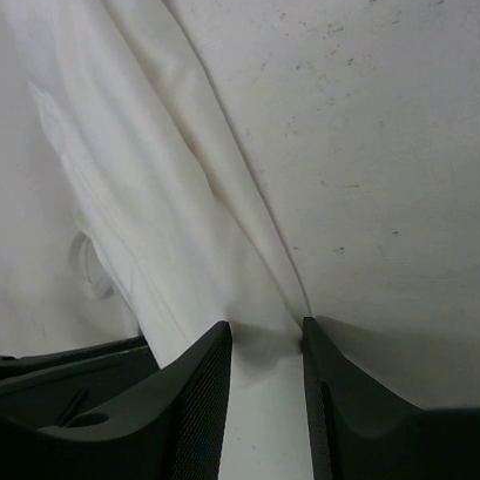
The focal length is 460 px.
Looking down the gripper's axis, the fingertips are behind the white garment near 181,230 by 3.5 cm.
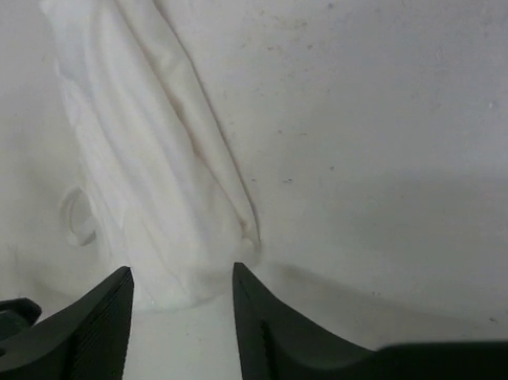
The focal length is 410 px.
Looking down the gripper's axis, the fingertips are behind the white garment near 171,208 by 4.8 cm.
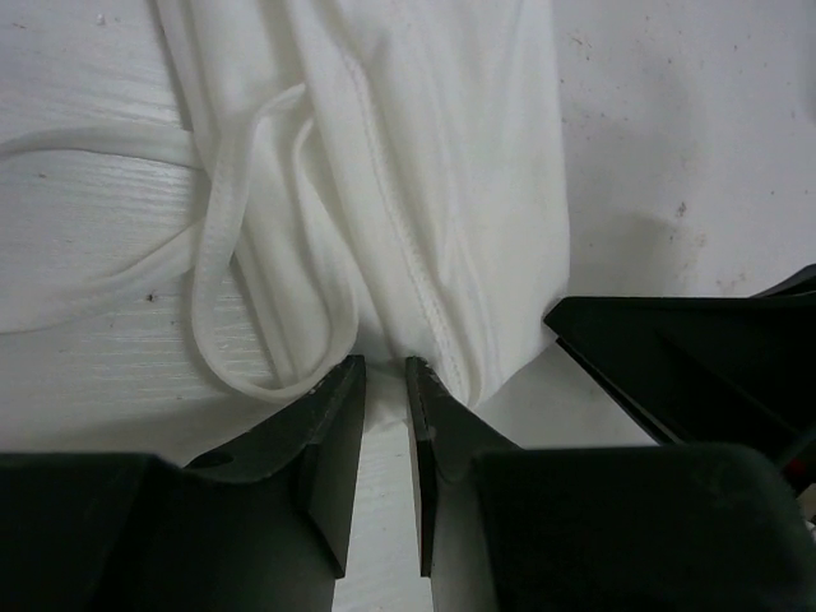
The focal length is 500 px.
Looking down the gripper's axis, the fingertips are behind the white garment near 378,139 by 3.9 cm.
